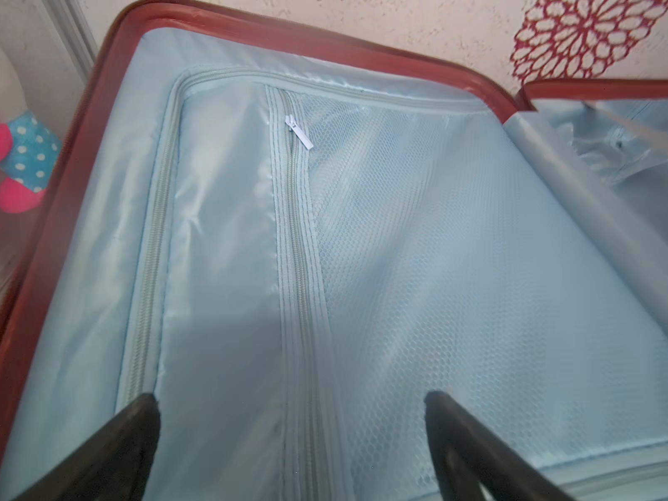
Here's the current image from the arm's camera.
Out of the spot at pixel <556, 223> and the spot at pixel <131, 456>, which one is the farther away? the spot at pixel <556, 223>
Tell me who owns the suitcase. I can't tell from the photo who owns it.
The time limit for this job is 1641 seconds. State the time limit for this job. The time limit is 1641 seconds.
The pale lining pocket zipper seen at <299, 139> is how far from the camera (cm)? about 21 cm
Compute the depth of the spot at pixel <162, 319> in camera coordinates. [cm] about 14 cm
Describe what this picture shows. Two dark gripper fingers reach over an open, red-rimmed suitcase with a shiny light blue lining, zippers and a mesh panel.
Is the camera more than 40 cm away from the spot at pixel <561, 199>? no
